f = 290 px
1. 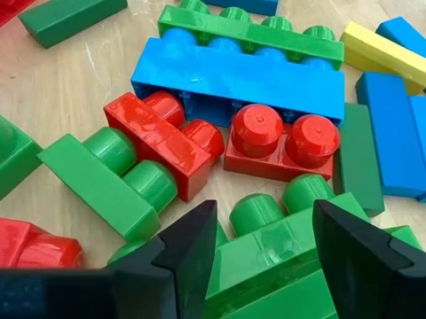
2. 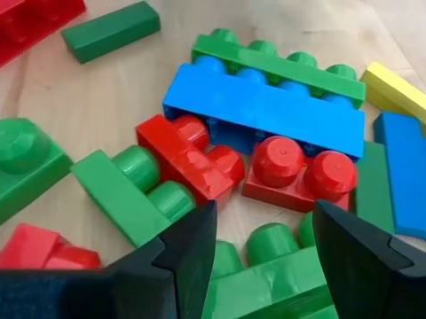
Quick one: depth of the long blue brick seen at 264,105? Roughly 182 millimetres.
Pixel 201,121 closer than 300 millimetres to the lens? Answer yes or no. Yes.
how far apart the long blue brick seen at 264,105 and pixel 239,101 Roughly 16 millimetres.
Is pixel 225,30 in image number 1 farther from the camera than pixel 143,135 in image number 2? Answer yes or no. Yes.
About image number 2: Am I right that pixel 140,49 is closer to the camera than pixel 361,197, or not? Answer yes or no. No.
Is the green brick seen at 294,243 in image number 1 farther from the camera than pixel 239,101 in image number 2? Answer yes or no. No.
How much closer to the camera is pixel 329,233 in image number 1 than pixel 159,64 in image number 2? 152 millimetres.
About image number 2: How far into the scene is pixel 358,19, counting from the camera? Roughly 284 millimetres.
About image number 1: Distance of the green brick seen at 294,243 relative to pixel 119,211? Roughly 83 millimetres.
